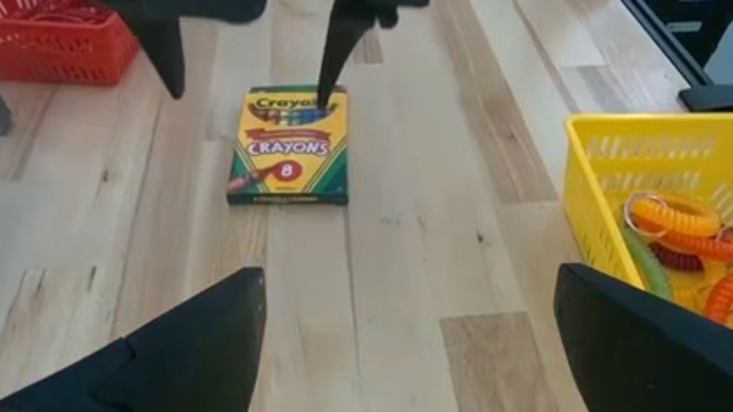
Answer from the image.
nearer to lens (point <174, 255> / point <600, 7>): Point <174, 255>.
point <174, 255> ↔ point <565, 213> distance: 22.8 centimetres.
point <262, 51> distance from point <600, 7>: 30.5 centimetres.
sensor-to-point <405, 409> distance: 26.0 centimetres.
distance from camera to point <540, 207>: 34.4 centimetres.
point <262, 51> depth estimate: 44.9 centimetres.
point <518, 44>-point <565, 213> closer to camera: Point <565, 213>.
